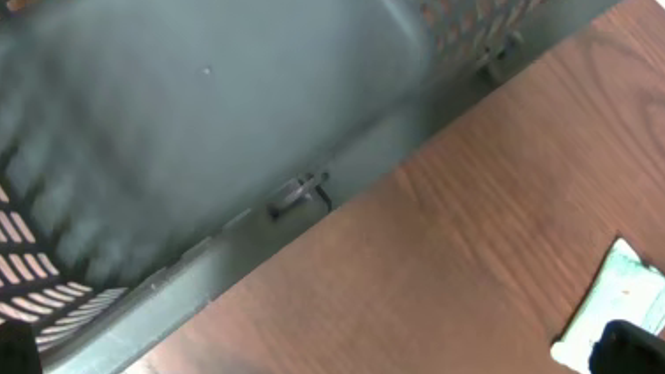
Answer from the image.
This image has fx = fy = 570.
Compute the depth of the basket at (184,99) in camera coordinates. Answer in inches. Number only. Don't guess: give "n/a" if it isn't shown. 19.0
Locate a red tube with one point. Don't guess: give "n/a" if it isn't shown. n/a
